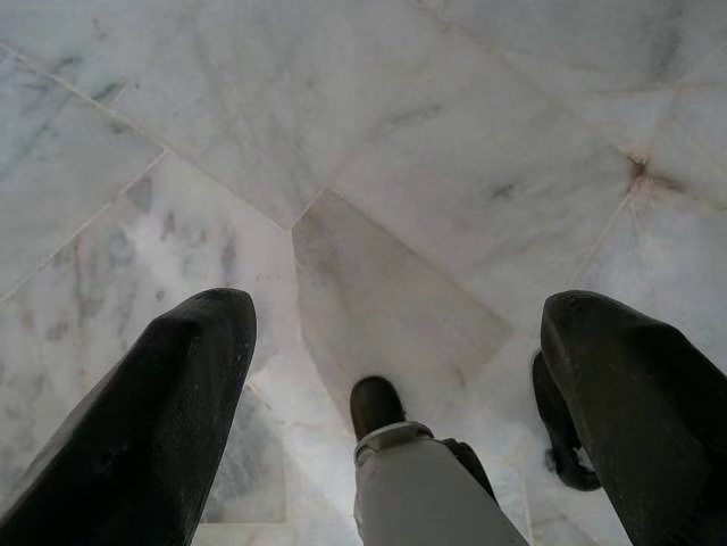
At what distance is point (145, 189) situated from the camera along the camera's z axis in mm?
667

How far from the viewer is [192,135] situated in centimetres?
67.6

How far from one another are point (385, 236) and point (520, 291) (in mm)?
214

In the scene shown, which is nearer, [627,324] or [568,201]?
[627,324]

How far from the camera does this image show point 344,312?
66.3cm

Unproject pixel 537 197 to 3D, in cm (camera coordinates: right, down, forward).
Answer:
(25.1, -11.8, 68.8)

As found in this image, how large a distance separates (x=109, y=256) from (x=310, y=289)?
29.4 centimetres

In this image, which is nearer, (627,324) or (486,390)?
(627,324)

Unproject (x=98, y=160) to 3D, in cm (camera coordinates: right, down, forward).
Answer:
(-39.7, -16.9, 66.8)

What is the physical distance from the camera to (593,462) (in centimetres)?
8.5

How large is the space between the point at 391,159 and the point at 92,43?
480 mm

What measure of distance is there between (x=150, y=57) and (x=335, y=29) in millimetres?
281

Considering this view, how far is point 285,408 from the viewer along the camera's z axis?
0.649 m

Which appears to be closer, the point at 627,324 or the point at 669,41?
the point at 627,324

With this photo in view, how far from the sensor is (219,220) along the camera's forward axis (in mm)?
667

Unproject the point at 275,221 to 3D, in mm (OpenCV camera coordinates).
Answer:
(-137, -80, 670)

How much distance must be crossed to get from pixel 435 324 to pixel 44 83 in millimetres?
676

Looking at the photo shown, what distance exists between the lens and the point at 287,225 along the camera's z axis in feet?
2.199

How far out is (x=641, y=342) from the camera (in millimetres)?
71

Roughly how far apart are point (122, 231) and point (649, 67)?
2.754 feet

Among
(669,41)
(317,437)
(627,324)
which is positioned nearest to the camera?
(627,324)

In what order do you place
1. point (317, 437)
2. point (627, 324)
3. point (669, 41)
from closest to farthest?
point (627, 324)
point (317, 437)
point (669, 41)

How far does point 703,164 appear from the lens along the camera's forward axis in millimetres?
708
